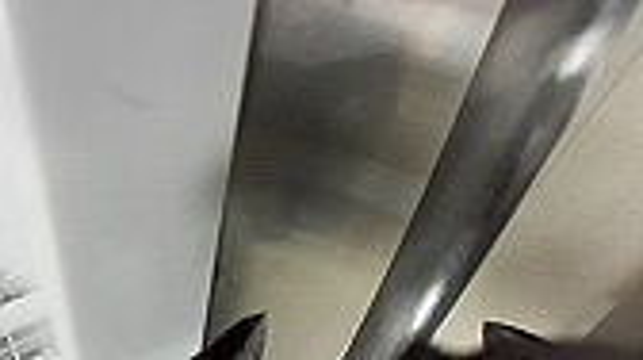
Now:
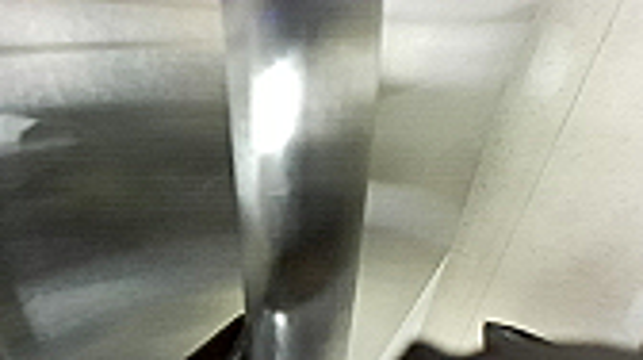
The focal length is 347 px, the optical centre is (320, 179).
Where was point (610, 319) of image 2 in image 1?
[585, 312]
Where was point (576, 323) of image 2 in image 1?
[552, 311]
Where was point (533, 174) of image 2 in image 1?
[545, 165]
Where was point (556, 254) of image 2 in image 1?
[549, 245]
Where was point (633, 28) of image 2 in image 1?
out of view
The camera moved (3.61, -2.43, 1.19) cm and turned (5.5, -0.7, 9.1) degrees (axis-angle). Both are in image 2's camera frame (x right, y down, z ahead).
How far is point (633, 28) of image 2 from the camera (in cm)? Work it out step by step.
Same point in image 1: out of view, so can't triangulate
Depth ≈ 57.0 cm
